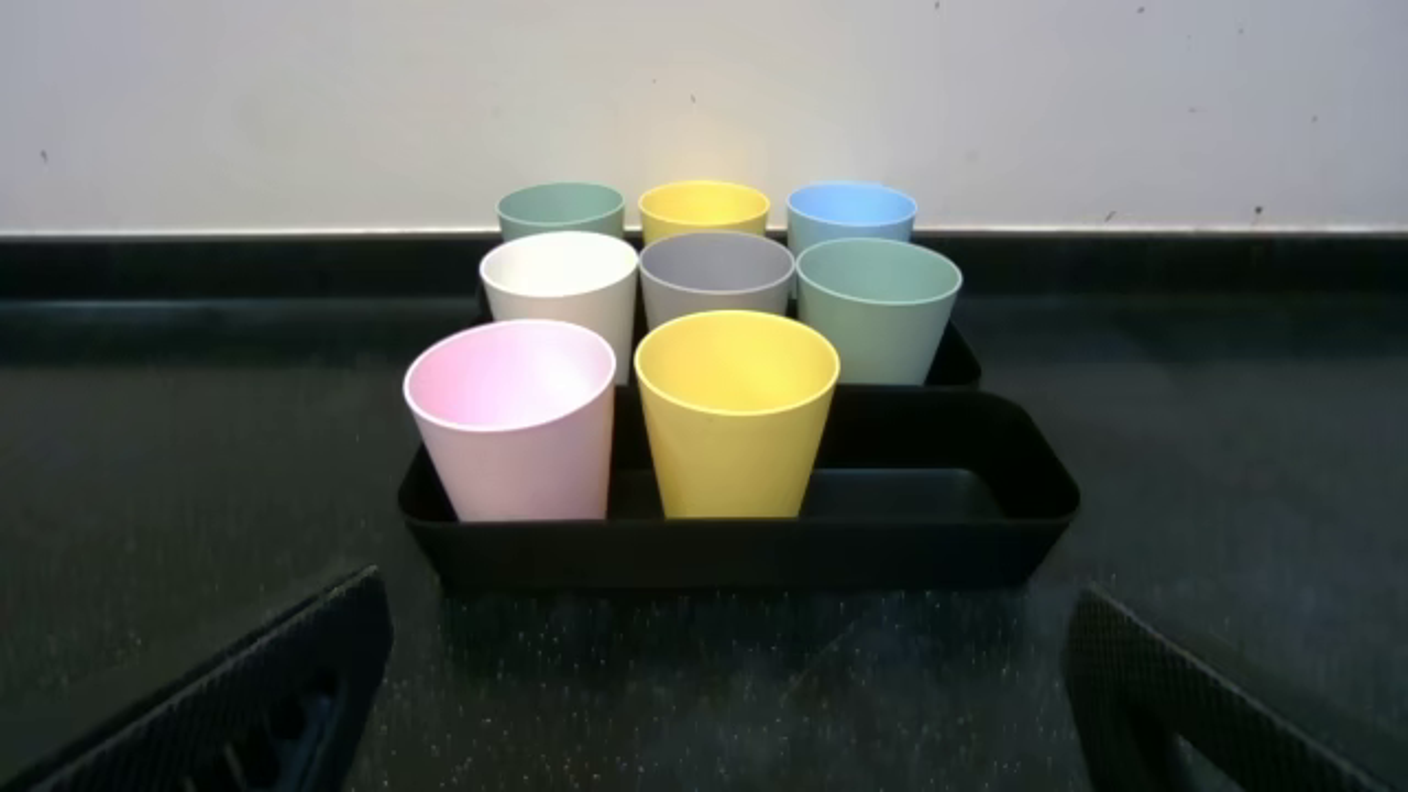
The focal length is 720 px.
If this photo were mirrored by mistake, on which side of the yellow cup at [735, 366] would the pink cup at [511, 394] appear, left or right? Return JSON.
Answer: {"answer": "right"}
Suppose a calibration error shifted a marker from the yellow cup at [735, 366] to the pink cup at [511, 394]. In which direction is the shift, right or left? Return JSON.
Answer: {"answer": "left"}
